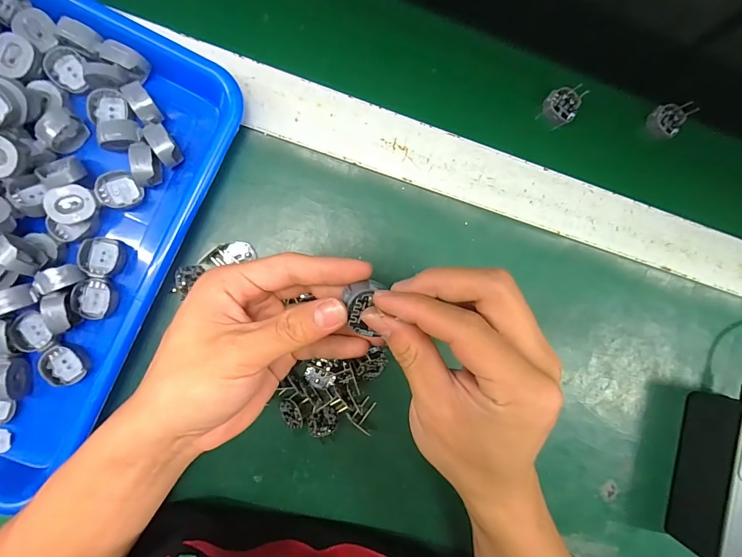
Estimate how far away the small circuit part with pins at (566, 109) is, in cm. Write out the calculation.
Opposite edges: (582, 83), (549, 128)
True size ≈ 4.8 cm
Apparent size = √((582 - 549)² + (128 - 83)²) = 56 px
Focal length ≈ 390 px
Distance = focal length · true size / apparent size = 390 · 4.8 / 56 = 33.4 cm
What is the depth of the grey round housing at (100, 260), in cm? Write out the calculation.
Opposite edges: (77, 257), (123, 257)
True size ≈ 3.3 cm
Apparent size = 123 - 77 = 46 px
Distance = focal length · true size / apparent size = 390 · 3.3 / 46 = 28.0 cm
